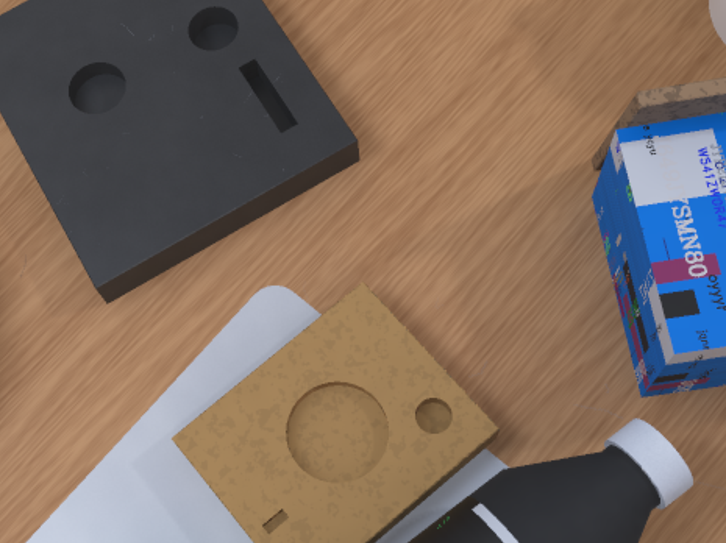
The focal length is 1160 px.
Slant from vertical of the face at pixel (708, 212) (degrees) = 90
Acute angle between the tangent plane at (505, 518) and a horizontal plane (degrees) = 28
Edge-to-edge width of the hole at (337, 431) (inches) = 1.5
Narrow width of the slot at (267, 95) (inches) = 0.3
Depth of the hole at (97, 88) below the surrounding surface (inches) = 0.4
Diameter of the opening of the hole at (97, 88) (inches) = 1.0
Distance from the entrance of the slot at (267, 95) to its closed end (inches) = 0.6
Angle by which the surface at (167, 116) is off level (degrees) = 0
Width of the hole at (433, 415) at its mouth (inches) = 0.5
